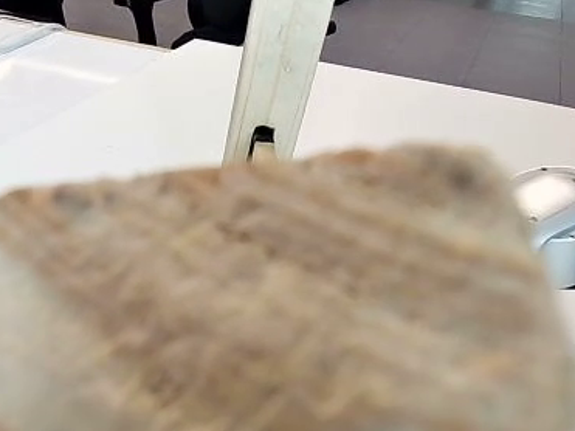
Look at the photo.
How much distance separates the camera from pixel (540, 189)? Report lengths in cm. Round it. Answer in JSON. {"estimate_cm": 28}
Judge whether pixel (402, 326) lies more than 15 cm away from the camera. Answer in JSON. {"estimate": false}
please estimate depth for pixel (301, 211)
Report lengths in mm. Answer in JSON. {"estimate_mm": 66}
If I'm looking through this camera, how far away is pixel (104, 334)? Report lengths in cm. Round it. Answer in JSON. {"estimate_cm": 6}
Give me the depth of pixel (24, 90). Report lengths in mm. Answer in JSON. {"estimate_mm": 615}
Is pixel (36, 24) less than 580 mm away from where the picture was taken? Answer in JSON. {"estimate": false}
